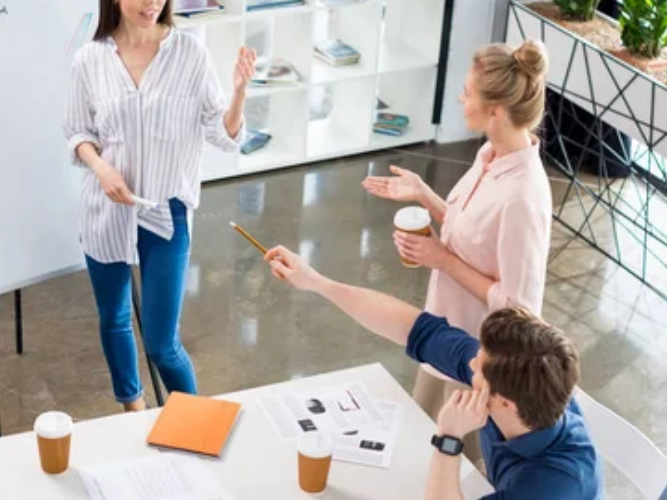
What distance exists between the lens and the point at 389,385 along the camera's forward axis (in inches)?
129

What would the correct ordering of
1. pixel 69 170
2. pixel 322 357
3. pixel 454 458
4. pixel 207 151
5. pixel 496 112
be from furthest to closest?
pixel 207 151 → pixel 322 357 → pixel 69 170 → pixel 496 112 → pixel 454 458

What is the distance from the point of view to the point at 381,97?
6.53m

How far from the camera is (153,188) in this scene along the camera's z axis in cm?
373

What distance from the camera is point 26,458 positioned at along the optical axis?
9.52 ft

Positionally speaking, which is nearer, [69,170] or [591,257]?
[69,170]

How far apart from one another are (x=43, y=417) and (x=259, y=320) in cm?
221

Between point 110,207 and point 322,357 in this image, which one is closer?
point 110,207

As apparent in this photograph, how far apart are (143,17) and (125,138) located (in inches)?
13.6

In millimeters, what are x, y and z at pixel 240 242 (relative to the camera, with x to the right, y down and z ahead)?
(-384, -31, 5519)

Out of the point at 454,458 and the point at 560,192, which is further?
the point at 560,192

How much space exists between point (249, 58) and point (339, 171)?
2531mm

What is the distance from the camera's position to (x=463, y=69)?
249 inches

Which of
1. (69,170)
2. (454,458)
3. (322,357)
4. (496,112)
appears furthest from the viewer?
(322,357)

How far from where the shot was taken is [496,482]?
283 centimetres

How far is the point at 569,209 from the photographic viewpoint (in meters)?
5.98

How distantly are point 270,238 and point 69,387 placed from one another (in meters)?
1.30

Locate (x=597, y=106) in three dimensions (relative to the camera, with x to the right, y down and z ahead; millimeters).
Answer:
(1056, -572, 5424)

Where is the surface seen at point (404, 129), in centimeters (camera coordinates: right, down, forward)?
(34, -58, 642)

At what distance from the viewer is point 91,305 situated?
507cm

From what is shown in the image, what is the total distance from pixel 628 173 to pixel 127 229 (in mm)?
3149

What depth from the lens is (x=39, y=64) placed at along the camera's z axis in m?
3.89

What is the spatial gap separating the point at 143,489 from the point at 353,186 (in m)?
3.32
